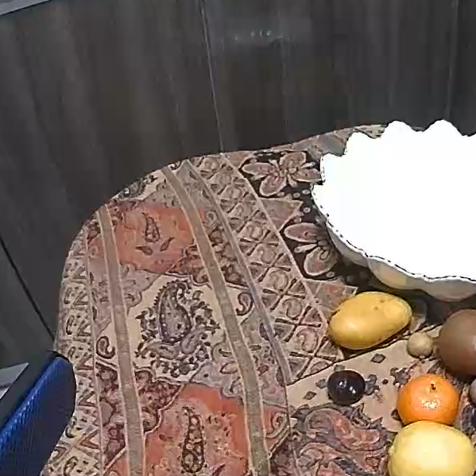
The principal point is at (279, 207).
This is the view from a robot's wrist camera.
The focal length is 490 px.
[request] Could you estimate the x, y, z coordinates of the yellow mango relative to the camera? I'd like them in m, and the axes are x right, y up, z backward.
[reply] (0.080, -0.089, -0.402)
[request] From the gripper camera's point of view, where exactly is the mandarin? Please answer with x, y, z in m using the axes x right, y up, z backward.
[reply] (0.111, -0.136, -0.329)
[request] In m, what is the displacement from the camera's optical center to the kiwi? Use the axes x right, y up, z backward.
[reply] (0.155, -0.100, -0.354)
[request] Give the position of the lemon in the camera frame (x right, y up, z backward), in m.
[reply] (0.102, -0.161, -0.282)
